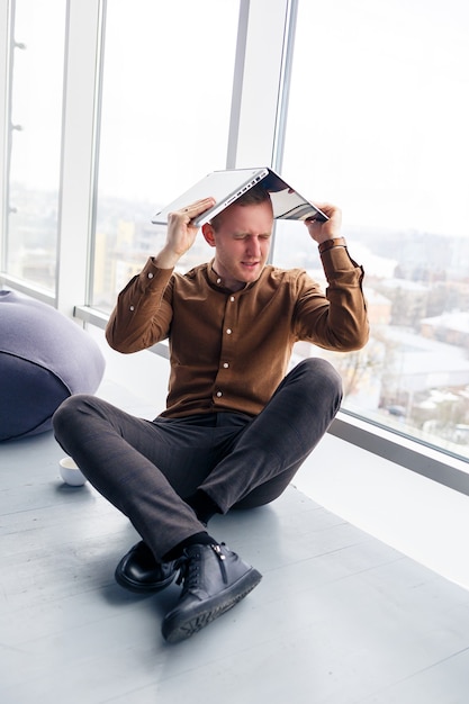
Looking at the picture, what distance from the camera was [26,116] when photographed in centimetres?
425

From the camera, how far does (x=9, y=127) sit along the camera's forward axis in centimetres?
453

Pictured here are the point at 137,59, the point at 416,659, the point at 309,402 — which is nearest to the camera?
the point at 416,659

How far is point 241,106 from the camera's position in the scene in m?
2.36

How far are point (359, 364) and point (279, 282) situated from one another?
0.45 metres

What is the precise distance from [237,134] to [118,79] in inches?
49.8

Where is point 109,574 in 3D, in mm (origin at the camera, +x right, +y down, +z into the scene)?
(-265, 472, 1475)

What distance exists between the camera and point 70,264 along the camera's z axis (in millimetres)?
3590

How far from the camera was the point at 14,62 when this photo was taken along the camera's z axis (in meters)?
4.40

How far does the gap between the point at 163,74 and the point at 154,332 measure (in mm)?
1714

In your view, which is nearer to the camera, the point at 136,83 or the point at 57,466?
the point at 57,466

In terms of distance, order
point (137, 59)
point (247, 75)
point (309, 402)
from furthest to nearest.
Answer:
1. point (137, 59)
2. point (247, 75)
3. point (309, 402)

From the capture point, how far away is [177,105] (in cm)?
295

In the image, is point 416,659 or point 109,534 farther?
point 109,534

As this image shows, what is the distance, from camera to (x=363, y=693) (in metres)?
1.17

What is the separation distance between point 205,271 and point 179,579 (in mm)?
823

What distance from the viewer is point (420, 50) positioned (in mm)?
1843

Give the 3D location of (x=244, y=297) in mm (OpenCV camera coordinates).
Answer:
(26, -139, 1773)

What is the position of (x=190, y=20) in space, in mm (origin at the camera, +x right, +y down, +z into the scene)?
(-180, -1356, 2842)

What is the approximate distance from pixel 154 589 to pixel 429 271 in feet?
3.46

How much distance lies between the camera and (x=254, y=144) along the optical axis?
2396 millimetres

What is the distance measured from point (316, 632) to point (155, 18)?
2.71 metres

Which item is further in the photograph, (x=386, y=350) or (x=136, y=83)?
(x=136, y=83)
